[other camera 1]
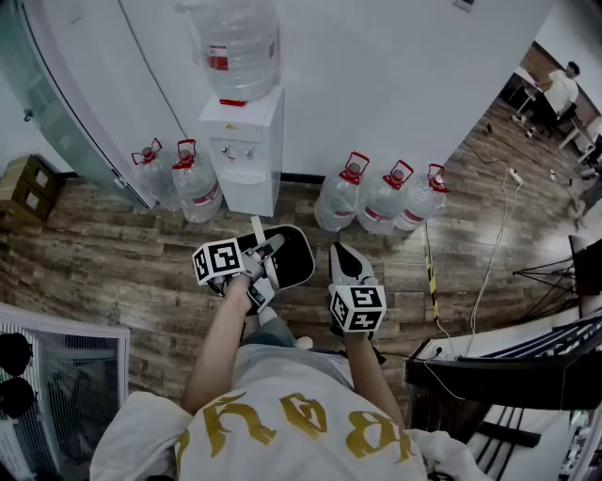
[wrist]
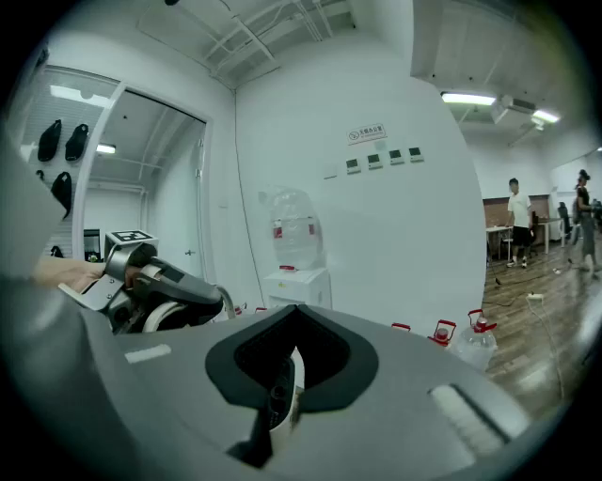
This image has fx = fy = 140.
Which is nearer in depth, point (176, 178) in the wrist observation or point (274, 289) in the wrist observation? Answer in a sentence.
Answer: Depth-wise, of point (176, 178) in the wrist observation and point (274, 289) in the wrist observation, the nearer is point (274, 289) in the wrist observation.
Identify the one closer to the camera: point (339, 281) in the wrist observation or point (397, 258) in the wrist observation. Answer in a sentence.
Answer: Measured from the camera, the closer of point (339, 281) in the wrist observation and point (397, 258) in the wrist observation is point (397, 258) in the wrist observation.
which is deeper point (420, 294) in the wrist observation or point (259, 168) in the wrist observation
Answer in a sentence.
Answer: Of point (420, 294) in the wrist observation and point (259, 168) in the wrist observation, the more remote from the camera is point (259, 168) in the wrist observation.
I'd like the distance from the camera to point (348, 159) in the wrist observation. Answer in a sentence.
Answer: The estimated depth of point (348, 159) in the wrist observation from the camera is 74.8 centimeters.
